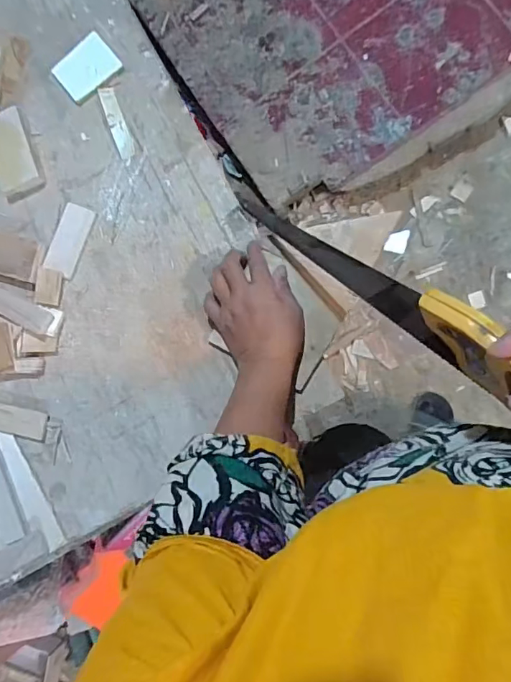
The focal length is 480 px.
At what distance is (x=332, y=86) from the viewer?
1127 millimetres

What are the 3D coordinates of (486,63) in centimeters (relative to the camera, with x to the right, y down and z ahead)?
(50.2, -60.3, 104.5)

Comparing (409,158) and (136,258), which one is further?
(409,158)

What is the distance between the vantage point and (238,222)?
0.56 m

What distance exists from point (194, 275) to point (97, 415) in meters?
0.20

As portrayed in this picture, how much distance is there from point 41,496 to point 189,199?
1.287 ft

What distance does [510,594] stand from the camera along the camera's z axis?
176mm

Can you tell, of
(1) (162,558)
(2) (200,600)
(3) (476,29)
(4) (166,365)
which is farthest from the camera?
(3) (476,29)

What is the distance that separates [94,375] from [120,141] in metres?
0.29

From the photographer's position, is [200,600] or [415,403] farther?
[415,403]

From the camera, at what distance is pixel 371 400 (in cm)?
120.4

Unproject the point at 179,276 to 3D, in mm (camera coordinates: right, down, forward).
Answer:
(-89, -75, 563)

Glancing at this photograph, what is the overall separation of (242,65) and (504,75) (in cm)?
59.4

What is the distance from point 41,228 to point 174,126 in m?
0.20

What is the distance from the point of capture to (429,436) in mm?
428

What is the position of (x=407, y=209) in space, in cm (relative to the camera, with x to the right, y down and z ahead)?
(37.3, -32.4, 118.1)

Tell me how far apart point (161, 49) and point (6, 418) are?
3.453 ft

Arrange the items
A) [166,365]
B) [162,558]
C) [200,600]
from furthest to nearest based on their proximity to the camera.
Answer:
[166,365], [162,558], [200,600]

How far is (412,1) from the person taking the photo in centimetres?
109.3

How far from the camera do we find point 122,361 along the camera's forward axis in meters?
0.57

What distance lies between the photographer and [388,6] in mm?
1102

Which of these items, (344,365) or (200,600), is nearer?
(200,600)

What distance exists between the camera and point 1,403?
586 mm
